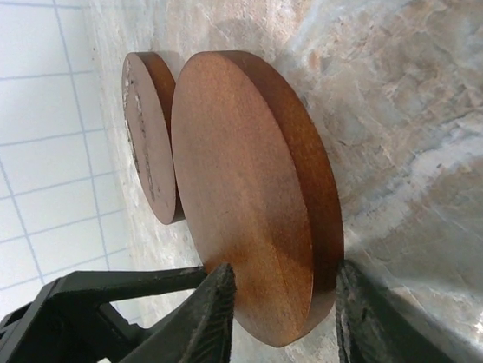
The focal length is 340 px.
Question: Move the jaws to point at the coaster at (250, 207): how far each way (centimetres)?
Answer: 1.1 centimetres to the left / 0.9 centimetres up.

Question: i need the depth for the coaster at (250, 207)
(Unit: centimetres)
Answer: ~11.1 centimetres.

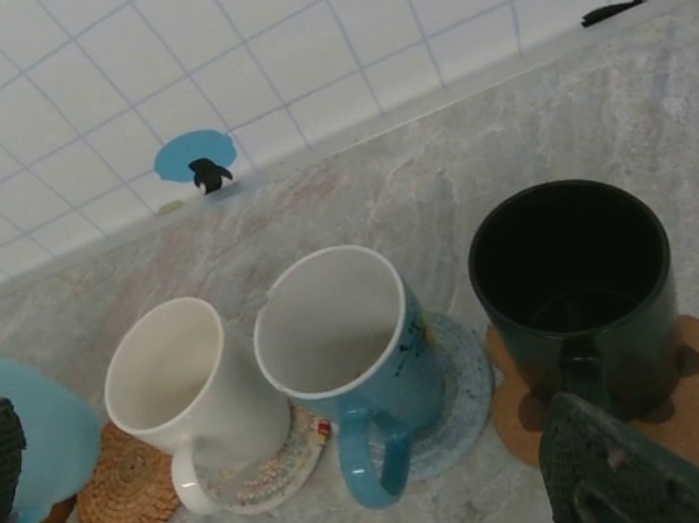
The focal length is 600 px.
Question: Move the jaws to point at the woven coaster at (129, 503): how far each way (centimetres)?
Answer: 10.2 centimetres to the left / 29.3 centimetres down.

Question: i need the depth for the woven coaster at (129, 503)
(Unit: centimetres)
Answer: ~41.5 centimetres.

